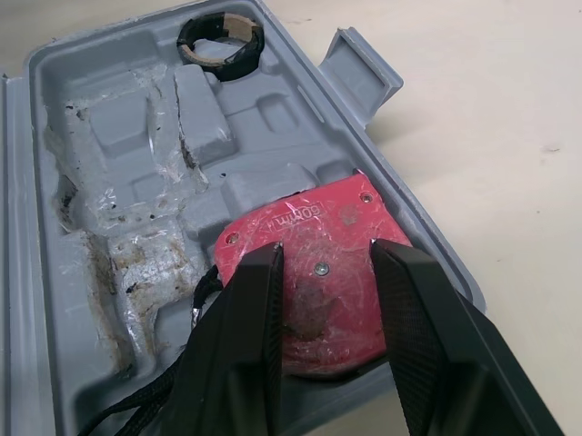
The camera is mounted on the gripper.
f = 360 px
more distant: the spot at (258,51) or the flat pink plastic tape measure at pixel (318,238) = the spot at (258,51)
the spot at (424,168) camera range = 5.8 inches
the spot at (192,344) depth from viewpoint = 2.5 inches
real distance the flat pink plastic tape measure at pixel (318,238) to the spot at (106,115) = 4.8 inches
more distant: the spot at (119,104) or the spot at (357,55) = the spot at (119,104)
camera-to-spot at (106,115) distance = 6.6 inches
